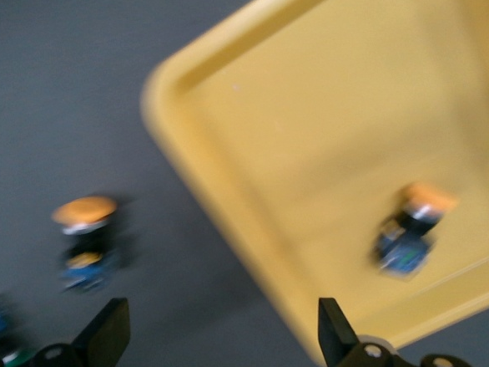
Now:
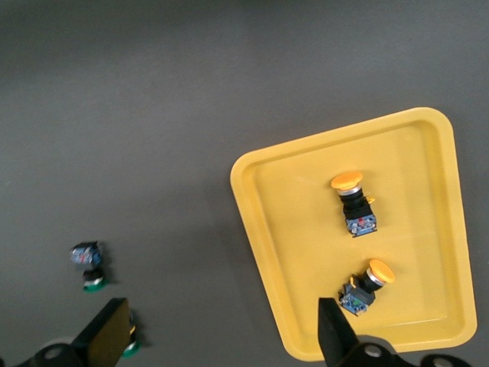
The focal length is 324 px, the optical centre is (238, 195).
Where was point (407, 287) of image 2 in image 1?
[469, 208]
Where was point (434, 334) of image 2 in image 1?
out of view
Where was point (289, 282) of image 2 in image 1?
[299, 258]
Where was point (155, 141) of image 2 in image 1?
[14, 101]
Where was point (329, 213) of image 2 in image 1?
[329, 132]
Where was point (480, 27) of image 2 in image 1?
out of view
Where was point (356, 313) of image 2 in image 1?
[413, 270]
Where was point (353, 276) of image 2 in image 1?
[393, 218]
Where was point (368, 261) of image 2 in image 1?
[408, 189]
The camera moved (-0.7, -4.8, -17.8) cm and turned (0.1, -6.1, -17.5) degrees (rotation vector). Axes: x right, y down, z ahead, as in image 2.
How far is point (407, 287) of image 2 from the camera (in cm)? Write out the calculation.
Match in image 1: (469, 208)
Lens distortion: small
Corrected for the turn = (469, 208) rotated by (-0.1, 6.1, 17.5) degrees = (509, 290)
Shift in x = 509 − 407 = 102 px
Pixels from centre = 509 − 238 = 271 px
Depth = (focal length × move right − pixels from centre × move ahead) ÷ shift = (324 × (-0.7) − 271 × (-17.8)) ÷ 102 = (-226.8 − (-4823.8)) ÷ 102 = 4597 ÷ 102 = 45.1 cm
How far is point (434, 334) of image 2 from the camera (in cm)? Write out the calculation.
Match in image 1: out of view, so can't triangulate
Depth by eye ≈ 44.7 cm
